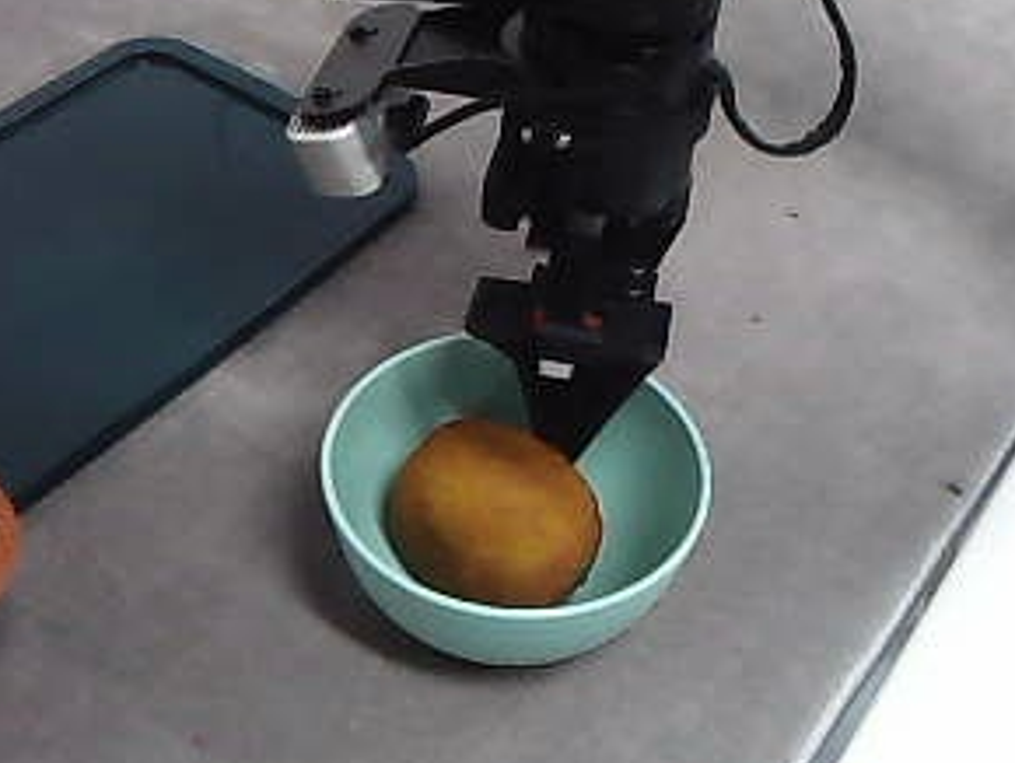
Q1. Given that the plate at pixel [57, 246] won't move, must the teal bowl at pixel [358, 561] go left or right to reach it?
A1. Left

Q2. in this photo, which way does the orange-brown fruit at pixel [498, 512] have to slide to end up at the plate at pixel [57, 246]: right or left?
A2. Left

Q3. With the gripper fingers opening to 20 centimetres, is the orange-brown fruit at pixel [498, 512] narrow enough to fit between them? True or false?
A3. True

